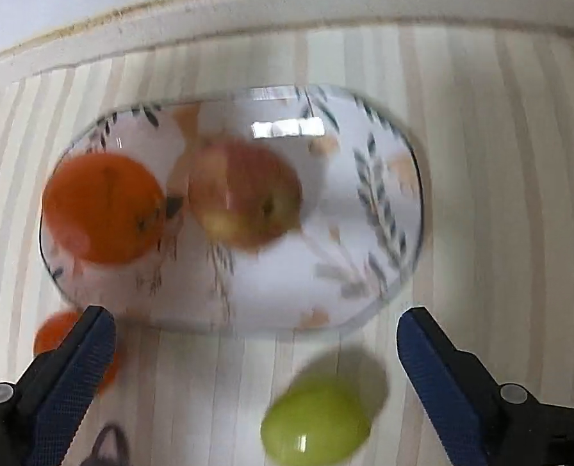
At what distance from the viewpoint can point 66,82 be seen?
0.336 meters

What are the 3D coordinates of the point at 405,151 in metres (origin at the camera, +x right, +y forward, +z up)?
(0.072, 0.228, 0.048)

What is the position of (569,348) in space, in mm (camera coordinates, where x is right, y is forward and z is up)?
(189, 208, -80)

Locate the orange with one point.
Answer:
(104, 208)

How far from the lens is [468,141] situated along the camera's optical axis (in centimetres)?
25.1

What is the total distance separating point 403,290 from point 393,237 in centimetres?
3.6

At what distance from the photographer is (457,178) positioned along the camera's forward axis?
0.811ft

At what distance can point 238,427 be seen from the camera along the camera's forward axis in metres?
0.238

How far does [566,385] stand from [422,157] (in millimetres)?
189

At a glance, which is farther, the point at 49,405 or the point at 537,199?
the point at 537,199

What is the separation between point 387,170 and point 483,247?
0.267 feet

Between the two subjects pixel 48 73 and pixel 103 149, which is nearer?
pixel 103 149

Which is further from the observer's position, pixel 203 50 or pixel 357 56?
pixel 203 50

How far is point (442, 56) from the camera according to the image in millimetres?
267

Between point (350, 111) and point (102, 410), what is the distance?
0.280 metres

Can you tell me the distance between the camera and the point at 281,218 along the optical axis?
0.217 m

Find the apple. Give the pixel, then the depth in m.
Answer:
[245, 192], 0.203 m

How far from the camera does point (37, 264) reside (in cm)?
29.6

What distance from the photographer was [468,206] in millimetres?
242

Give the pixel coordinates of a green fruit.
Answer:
[316, 422]
